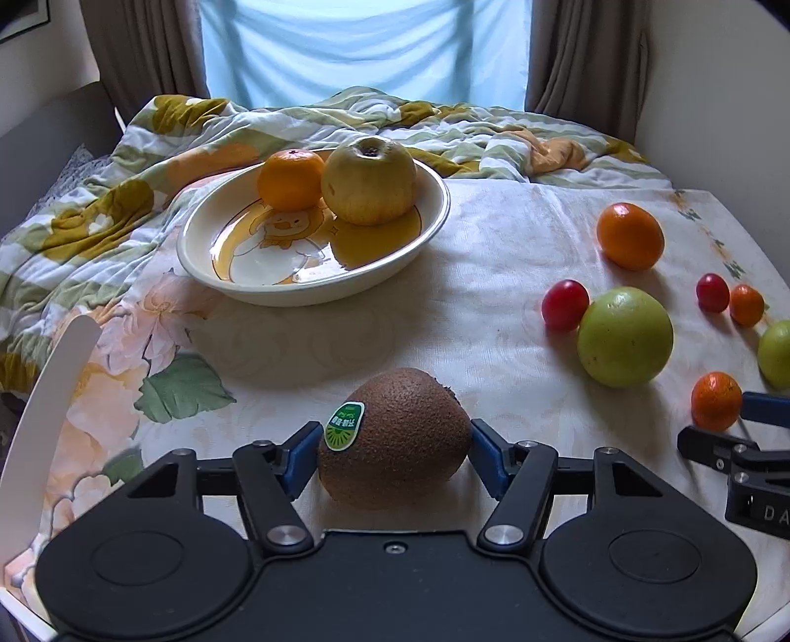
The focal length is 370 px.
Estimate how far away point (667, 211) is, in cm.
30.8
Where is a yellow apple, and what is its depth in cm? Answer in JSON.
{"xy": [369, 179], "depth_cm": 22.4}
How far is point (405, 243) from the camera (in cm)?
24.2
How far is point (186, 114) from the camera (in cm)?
73.3
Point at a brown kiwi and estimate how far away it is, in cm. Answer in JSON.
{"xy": [413, 440], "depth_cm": 11.8}
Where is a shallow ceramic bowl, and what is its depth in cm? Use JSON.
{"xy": [234, 197], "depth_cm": 27.5}
